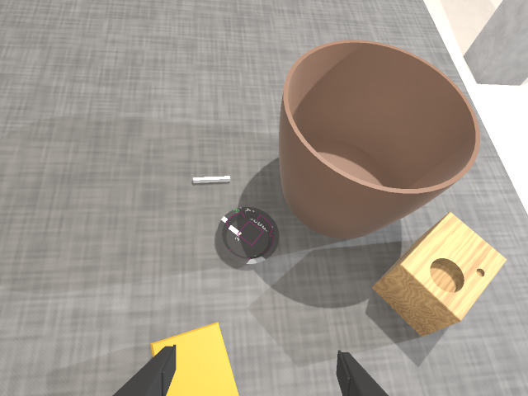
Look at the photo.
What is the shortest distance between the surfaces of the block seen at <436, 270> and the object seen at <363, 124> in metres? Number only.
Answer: 0.018
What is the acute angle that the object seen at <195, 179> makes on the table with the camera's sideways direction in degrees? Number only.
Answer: 8
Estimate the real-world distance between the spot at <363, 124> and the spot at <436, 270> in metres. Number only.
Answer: 0.147
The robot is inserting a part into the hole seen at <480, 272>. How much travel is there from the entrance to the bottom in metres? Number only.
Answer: 0.003
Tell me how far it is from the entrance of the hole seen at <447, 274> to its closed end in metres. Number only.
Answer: 0.010
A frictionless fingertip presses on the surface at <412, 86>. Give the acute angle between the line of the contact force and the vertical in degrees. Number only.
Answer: 84
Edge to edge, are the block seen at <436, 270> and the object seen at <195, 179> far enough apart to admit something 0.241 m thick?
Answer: No
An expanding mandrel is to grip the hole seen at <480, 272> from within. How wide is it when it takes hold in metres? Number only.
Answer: 0.006
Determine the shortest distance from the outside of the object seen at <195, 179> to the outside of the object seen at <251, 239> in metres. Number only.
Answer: 0.030
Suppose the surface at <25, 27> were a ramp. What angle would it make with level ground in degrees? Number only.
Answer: 0
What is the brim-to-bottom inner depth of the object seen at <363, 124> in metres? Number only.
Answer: 0.098
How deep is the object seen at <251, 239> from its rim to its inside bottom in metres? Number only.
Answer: 0.006
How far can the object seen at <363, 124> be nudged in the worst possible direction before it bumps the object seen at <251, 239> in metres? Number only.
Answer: 0.020
